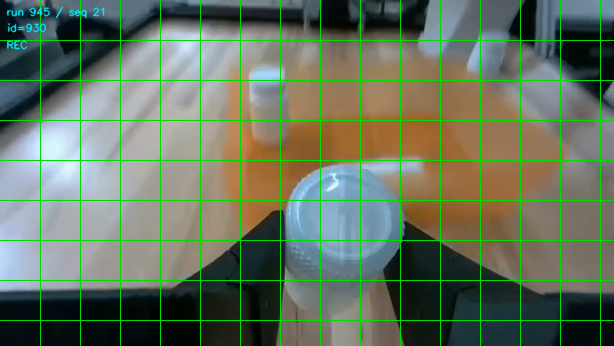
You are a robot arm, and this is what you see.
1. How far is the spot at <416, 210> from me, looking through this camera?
About 244 millimeters.
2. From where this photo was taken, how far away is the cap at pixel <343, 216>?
About 85 millimeters.
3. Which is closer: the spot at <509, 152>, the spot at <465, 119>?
The spot at <509, 152>.
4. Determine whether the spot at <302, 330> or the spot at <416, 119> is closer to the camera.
The spot at <302, 330>.
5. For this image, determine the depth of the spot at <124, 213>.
About 258 millimeters.
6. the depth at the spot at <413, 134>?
About 356 millimeters.
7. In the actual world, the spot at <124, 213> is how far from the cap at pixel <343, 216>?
About 239 millimeters.
